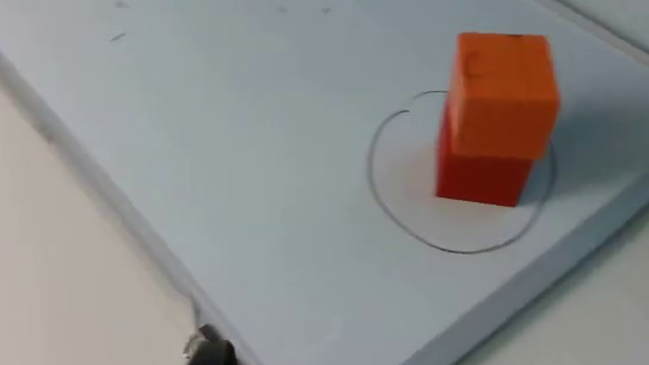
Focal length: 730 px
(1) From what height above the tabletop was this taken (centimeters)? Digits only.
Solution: 39.7
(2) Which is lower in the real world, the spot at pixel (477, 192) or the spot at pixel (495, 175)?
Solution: spot at pixel (477, 192)
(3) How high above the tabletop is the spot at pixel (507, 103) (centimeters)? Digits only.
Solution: 10.4
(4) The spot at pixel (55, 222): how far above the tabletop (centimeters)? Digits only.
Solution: 0.0
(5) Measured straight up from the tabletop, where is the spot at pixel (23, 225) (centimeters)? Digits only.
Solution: 0.0
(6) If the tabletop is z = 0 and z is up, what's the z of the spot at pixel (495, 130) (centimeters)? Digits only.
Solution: 8.3
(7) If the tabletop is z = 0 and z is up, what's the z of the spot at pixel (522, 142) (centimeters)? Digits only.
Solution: 7.4
